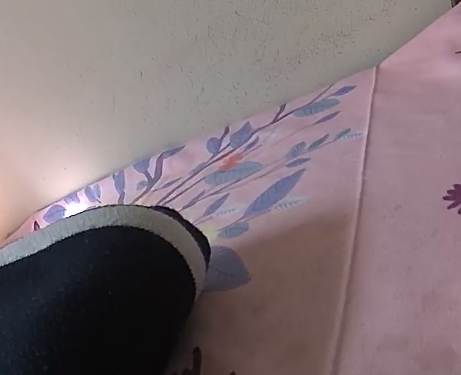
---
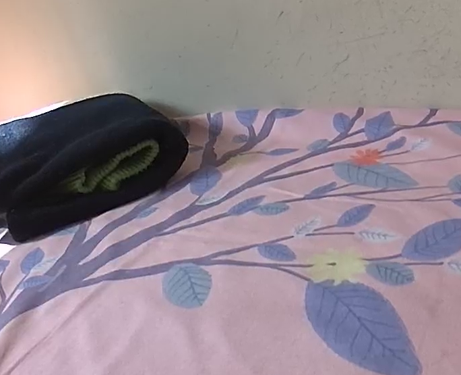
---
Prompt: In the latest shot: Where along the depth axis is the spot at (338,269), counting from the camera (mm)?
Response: Approx. 230mm

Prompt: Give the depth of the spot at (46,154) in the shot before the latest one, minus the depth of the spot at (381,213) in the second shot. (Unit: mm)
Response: 264mm

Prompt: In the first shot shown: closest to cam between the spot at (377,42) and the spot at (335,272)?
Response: The spot at (335,272)

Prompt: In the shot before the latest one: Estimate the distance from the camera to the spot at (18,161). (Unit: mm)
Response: Approx. 547mm

